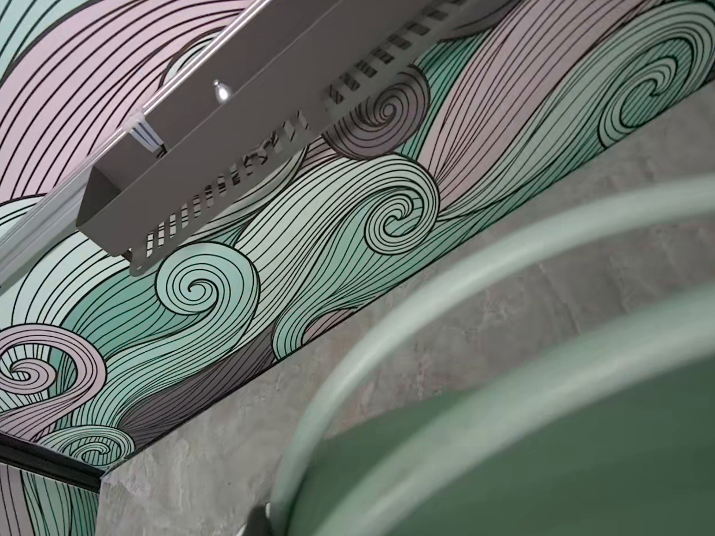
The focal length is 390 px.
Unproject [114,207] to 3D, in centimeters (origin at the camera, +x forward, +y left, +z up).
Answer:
(27.0, 18.5, 4.4)

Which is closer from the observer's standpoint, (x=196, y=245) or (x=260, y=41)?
(x=260, y=41)

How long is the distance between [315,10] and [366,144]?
16.7cm

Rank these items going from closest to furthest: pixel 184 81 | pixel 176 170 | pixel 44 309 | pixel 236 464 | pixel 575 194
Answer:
pixel 176 170 < pixel 184 81 < pixel 44 309 < pixel 236 464 < pixel 575 194

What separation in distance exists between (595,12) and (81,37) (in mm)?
542

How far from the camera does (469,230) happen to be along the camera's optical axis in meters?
0.64

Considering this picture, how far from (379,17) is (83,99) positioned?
29.3 centimetres

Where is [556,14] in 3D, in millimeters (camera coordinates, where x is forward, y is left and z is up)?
(504, -206, 255)

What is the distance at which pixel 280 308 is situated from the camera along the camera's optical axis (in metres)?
0.60

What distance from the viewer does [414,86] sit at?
48.9 cm

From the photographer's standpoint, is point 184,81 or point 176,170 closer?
point 176,170

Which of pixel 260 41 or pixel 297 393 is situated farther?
pixel 297 393

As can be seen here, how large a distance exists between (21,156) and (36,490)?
56.5cm

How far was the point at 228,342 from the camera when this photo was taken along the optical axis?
60.6 centimetres

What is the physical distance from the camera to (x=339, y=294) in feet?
2.06

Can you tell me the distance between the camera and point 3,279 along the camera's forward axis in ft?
1.23

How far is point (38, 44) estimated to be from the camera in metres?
0.32

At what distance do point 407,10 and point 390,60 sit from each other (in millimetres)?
32

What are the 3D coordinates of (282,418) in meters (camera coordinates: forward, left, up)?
(0.563, 0.115, -0.214)

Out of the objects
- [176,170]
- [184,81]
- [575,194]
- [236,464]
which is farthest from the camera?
[575,194]

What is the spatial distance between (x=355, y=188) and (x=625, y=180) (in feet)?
1.09

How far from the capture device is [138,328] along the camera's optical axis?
530 mm

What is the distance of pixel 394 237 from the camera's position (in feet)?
1.98
